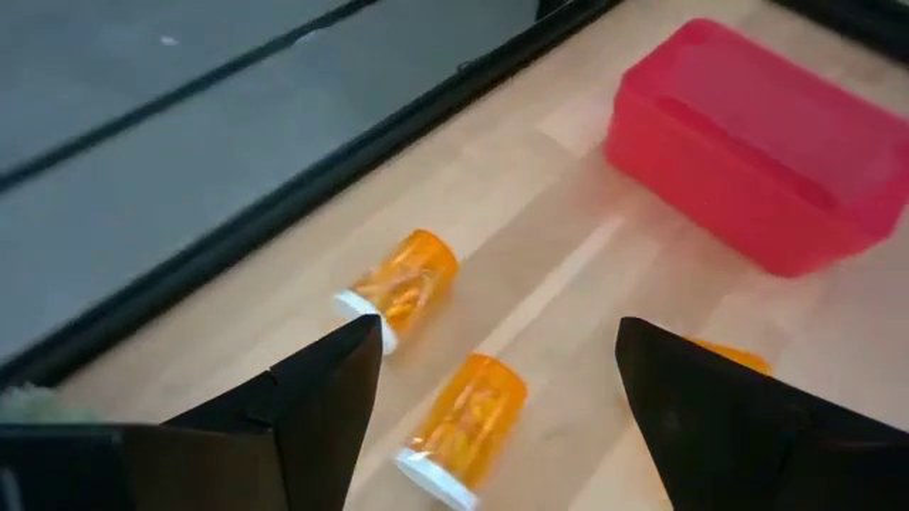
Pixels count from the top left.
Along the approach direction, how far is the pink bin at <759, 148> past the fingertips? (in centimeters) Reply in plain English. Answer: Projected onto the approach axis, the distance from the fingertips to the pink bin at <759, 148> comes to 20.0 centimeters.
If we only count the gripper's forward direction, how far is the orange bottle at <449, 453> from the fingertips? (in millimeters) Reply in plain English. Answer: The approach-axis offset between the TCP and the orange bottle at <449, 453> is 75 millimeters.
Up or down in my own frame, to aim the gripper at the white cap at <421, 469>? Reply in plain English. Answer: In the gripper's own frame, pointing straight at the white cap at <421, 469> requires the gripper to move down.
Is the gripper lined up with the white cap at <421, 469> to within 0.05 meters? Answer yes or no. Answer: no
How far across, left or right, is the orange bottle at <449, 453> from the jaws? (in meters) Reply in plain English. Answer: The side offset from the fingertips to the orange bottle at <449, 453> works out to 0.015 meters left.
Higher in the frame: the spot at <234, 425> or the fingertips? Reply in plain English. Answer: In the frame, the fingertips appear higher than the spot at <234, 425>.
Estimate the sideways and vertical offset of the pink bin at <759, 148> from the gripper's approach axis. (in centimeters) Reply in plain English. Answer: The sideways and vertical offset from the gripper's axis to the pink bin at <759, 148> is 17.9 centimeters right and 2.4 centimeters up.
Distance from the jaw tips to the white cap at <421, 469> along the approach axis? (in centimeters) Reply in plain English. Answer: The remaining forward travel before the fingers are even with the white cap at <421, 469> is 6.8 centimeters.
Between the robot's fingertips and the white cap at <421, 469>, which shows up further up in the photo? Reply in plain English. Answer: The robot's fingertips are further up in the photo.
